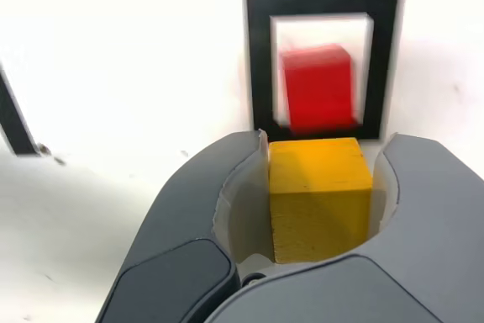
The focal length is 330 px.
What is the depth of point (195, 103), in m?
0.233
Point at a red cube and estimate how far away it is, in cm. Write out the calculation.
Pixel: (318, 86)
Endpoints: (286, 92), (354, 84)
Size in pixels = sqrt((354 - 286)^2 + (92 - 84)^2) = 68 px
Actual size: about 3.8 cm
Depth = focal length * actual size / size in pixels = 330 * 3.8 / 68 = 18.4 cm
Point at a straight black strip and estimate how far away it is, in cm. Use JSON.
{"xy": [15, 119], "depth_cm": 24.0}
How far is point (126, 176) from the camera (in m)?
0.263
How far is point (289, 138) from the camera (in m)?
0.244
